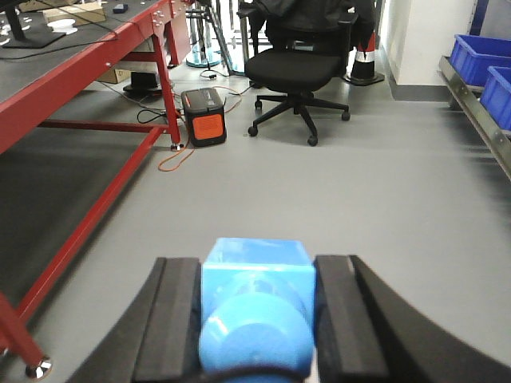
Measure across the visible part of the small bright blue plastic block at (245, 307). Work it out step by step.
Physical size ≈ 2.8 cm
Edge pixels: (201, 306), (314, 309)
Size in the image = √((314 - 201)² + (309 - 306)²) = 113 px
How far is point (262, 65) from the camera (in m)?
2.238
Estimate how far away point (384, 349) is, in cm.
7.9
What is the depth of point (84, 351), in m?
1.307
